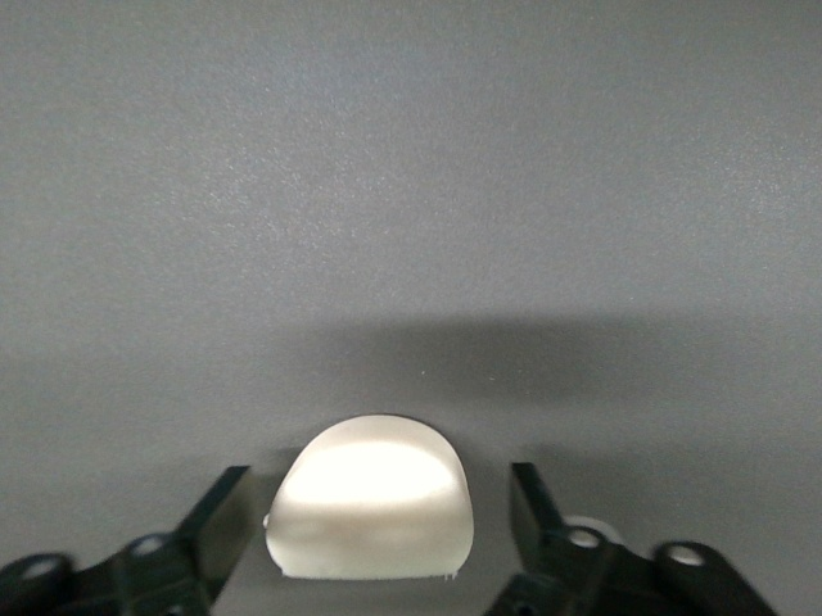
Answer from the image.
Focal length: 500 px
Q: Hey, is the bun at x=374, y=515 within 3 centimeters of your fingertips right now? Write 1 for yes and 0 for no.
A: 1
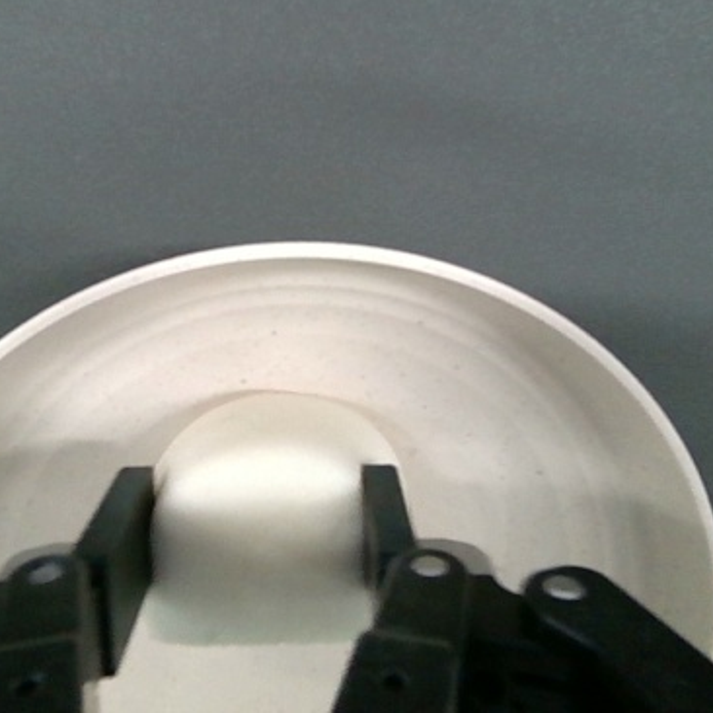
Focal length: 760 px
Q: Hey, is the plate at x=536, y=382 within 20 centimeters of your fingertips right now? Write 1 for yes and 0 for no.
A: 1
